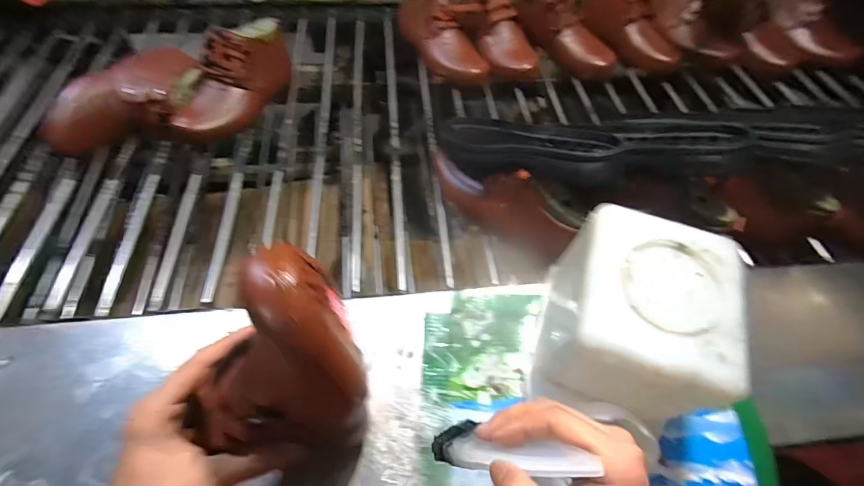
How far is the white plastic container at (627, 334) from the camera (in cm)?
37.8
